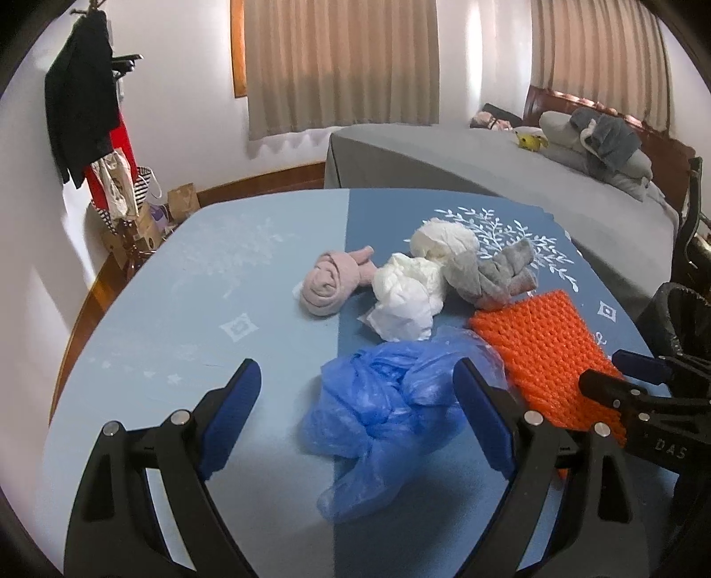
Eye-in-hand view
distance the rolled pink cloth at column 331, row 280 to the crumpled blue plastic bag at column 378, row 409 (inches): 4
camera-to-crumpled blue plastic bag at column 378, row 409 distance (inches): 4
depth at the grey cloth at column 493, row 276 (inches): 7
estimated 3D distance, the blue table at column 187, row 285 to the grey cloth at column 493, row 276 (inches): 11
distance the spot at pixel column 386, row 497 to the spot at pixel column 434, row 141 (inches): 51
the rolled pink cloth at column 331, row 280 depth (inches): 7
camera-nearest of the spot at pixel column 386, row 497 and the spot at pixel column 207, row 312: spot at pixel column 386, row 497
